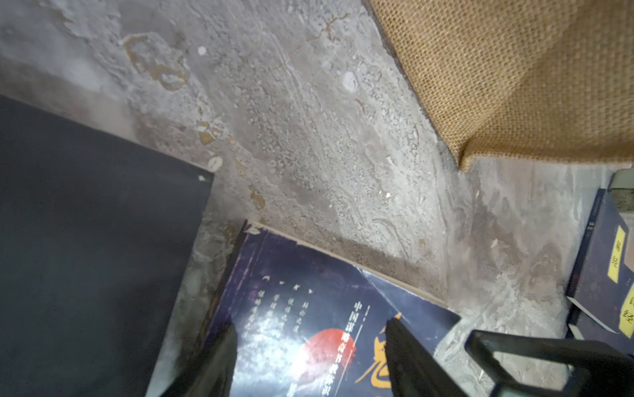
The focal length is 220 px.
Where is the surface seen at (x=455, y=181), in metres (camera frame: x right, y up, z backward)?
(0.116, 0.016, -0.179)

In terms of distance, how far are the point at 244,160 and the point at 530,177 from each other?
0.31 meters

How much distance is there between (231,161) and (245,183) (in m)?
0.01

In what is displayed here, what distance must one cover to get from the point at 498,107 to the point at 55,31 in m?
0.20

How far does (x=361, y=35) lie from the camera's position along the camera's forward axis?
0.409ft

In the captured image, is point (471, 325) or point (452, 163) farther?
point (471, 325)

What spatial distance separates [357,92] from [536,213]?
0.927 ft

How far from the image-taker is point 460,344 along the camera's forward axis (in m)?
0.21

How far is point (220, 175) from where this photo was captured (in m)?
0.10

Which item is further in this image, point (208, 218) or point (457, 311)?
point (457, 311)

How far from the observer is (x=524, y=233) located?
9.91 inches

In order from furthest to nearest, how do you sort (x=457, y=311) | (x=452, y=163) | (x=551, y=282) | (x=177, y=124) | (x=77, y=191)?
(x=551, y=282)
(x=457, y=311)
(x=452, y=163)
(x=177, y=124)
(x=77, y=191)

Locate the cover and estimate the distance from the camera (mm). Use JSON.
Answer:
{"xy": [309, 309], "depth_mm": 106}

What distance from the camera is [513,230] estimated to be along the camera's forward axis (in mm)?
238

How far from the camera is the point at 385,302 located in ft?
0.41

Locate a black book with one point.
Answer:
[86, 241]

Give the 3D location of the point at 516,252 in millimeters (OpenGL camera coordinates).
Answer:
(229, -51, -247)

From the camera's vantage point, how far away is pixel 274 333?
0.10 meters

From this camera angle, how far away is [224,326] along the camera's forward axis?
8.8 cm
